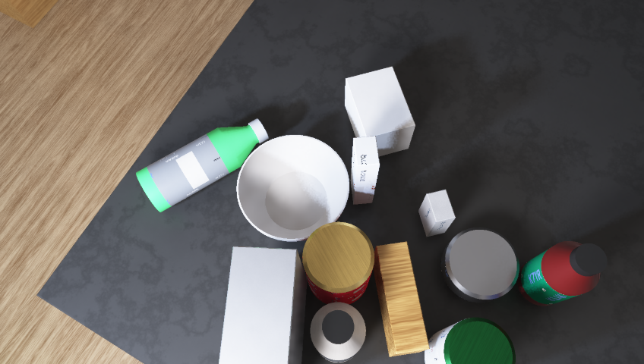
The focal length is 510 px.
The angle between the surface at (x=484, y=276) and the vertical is 90°.
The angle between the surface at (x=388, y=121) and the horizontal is 0°.
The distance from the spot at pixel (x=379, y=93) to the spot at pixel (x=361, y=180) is 13 centimeters.
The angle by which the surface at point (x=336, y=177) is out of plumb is 27°.
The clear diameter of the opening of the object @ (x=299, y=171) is 13 centimeters.
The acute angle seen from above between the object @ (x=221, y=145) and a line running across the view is 32°.
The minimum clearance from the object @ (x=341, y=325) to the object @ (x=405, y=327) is 3 centimeters.
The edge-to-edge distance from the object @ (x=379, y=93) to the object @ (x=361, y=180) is 3 centimeters.
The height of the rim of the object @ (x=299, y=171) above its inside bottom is 5 centimeters.
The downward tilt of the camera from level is 69°.
